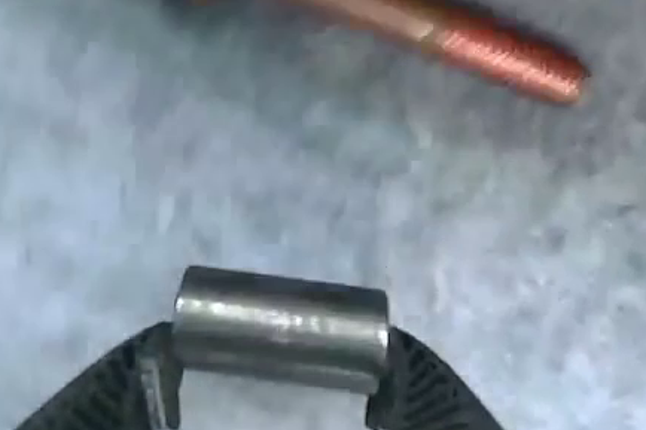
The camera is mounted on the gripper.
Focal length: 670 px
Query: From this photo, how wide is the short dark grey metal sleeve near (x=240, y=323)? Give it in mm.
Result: Just about 16 mm.
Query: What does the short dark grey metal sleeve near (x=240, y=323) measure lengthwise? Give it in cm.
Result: I make the short dark grey metal sleeve near (x=240, y=323) about 3 cm.
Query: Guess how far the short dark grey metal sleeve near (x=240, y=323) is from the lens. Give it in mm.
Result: About 108 mm.
